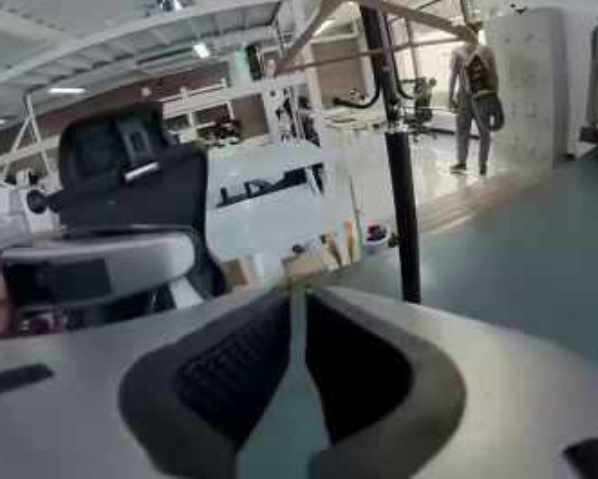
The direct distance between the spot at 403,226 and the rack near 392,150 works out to nineteen centimetres.
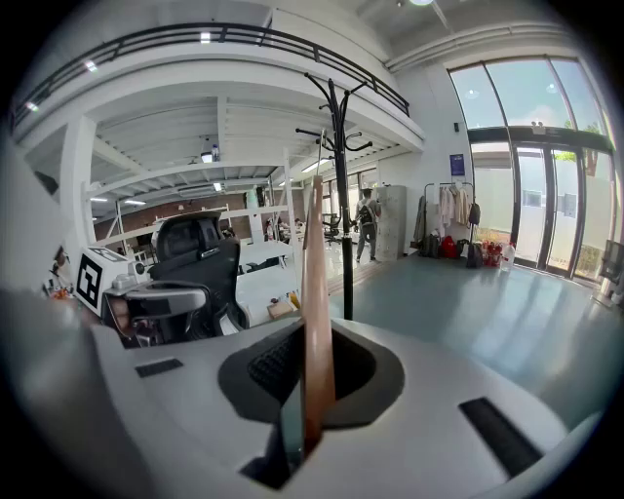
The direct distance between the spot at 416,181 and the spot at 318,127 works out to two hundred fifty-one centimetres.
